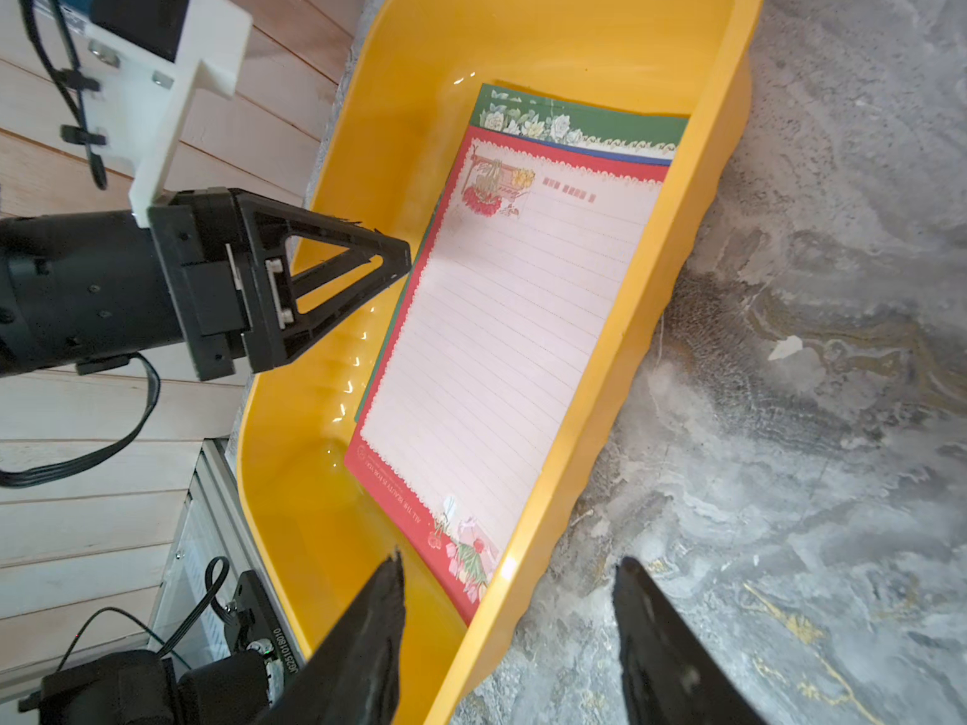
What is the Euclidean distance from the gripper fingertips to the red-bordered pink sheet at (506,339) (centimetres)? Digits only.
16.3
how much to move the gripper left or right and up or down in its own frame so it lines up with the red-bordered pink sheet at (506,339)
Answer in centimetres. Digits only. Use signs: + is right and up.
-0.5, -2.0
